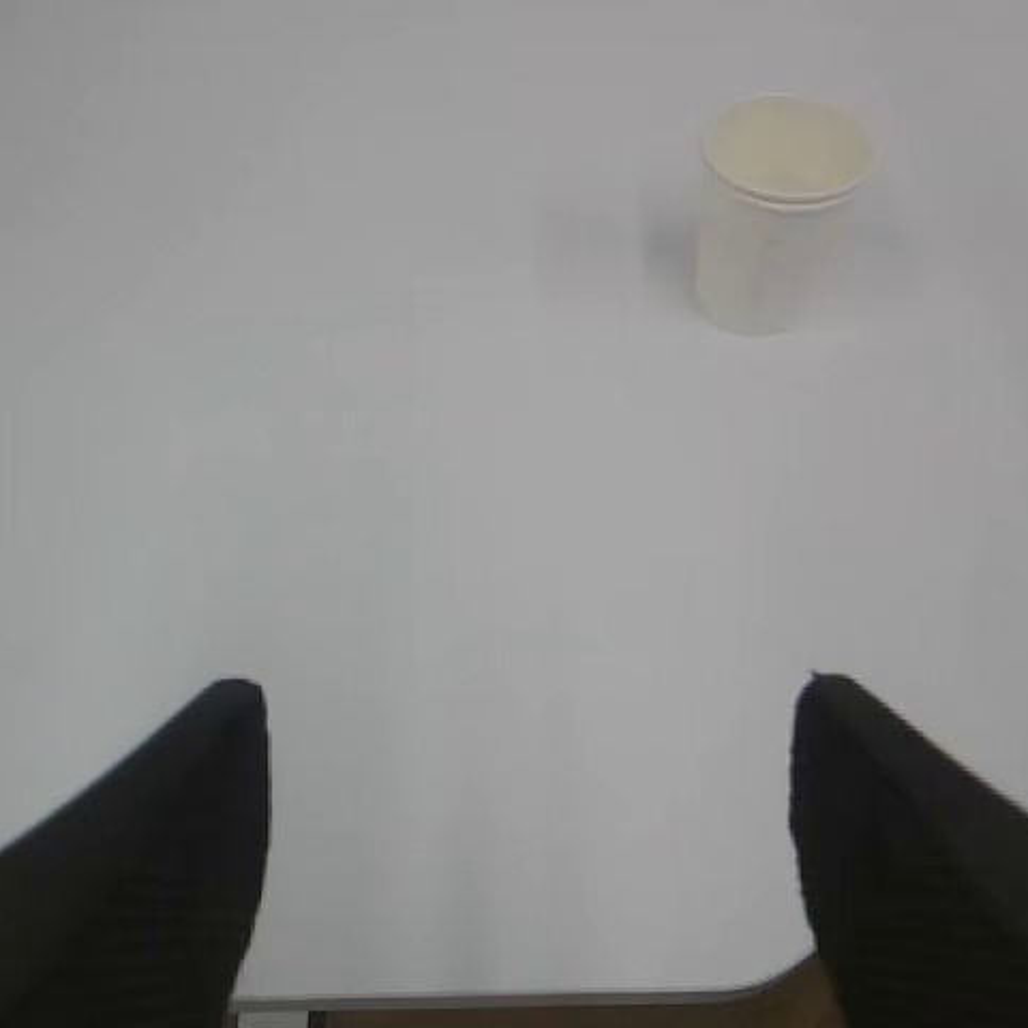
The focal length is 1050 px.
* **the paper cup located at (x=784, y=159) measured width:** 58 mm
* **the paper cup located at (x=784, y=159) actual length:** 101 mm
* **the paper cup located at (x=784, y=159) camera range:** 466 mm
